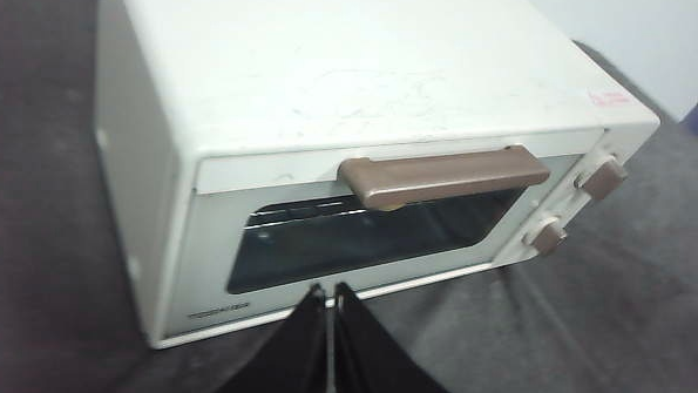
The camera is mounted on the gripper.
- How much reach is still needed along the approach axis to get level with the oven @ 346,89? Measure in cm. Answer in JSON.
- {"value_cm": 18.0}
